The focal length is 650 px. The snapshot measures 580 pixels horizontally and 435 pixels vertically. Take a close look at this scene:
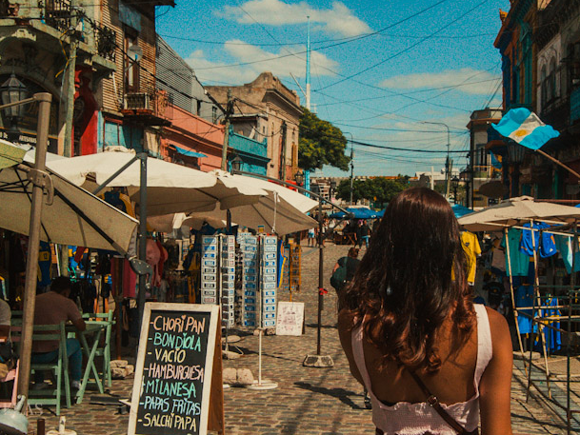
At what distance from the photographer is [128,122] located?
81.2 ft

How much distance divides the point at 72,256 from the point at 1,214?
5.53 meters

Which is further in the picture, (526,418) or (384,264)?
(526,418)

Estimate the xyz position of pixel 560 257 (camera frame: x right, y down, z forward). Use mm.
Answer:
(4464, 660, 10572)

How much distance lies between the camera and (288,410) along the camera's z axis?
691 centimetres

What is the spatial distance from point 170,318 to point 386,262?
3.58m

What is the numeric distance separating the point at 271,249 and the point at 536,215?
140 inches

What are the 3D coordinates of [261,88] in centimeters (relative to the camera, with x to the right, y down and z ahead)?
(-214, -970, 4845)

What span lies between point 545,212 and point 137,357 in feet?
18.1

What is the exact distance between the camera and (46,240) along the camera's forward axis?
734 cm

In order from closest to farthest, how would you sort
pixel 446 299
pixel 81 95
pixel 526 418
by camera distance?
1. pixel 446 299
2. pixel 526 418
3. pixel 81 95

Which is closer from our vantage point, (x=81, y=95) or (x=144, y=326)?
(x=144, y=326)

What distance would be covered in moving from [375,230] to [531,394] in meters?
6.45

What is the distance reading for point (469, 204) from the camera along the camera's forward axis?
155 ft

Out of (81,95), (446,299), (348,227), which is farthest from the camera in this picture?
(348,227)

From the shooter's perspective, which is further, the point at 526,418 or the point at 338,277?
the point at 338,277

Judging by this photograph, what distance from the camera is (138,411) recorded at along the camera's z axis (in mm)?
5138

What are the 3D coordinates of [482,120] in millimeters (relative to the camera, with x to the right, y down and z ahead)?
(15716, -7936, 52445)

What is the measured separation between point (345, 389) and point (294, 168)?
4774 centimetres

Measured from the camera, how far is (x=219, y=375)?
5211 millimetres

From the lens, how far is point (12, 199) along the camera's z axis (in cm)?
689

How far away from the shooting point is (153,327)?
530 cm

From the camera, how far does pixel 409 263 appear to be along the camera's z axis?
2001 mm
